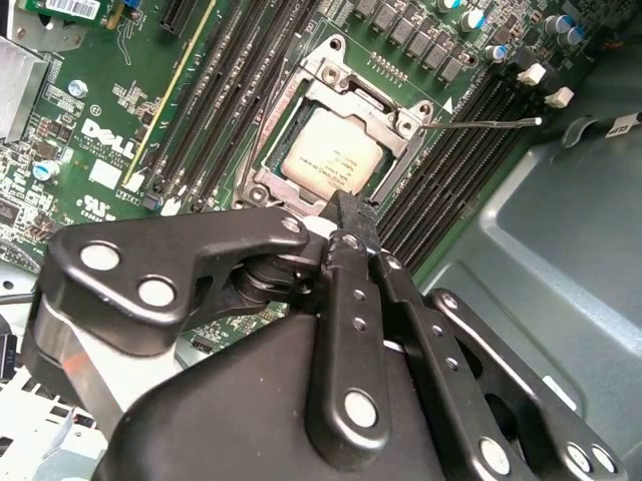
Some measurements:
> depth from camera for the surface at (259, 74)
The surface at (259, 74) sits about 7.5 inches away.
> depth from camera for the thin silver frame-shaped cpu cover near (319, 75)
The thin silver frame-shaped cpu cover near (319, 75) sits about 7.4 inches away.
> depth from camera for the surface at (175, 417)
The surface at (175, 417) sits about 2.2 inches away.
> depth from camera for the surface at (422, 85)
The surface at (422, 85) sits about 7.9 inches away.
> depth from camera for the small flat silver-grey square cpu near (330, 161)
The small flat silver-grey square cpu near (330, 161) sits about 8.0 inches away.
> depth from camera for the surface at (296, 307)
The surface at (296, 307) sits about 4.6 inches away.
